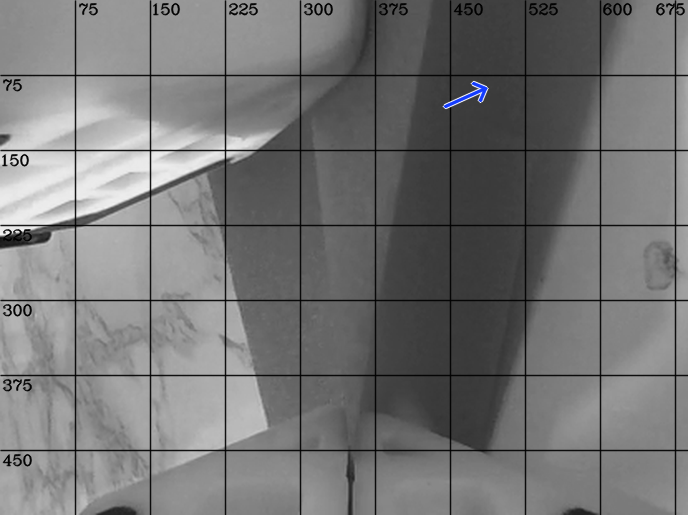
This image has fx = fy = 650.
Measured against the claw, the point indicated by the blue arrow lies right.
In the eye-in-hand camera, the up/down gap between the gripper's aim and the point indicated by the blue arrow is 51 millimetres up.
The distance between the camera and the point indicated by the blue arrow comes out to 76 millimetres.
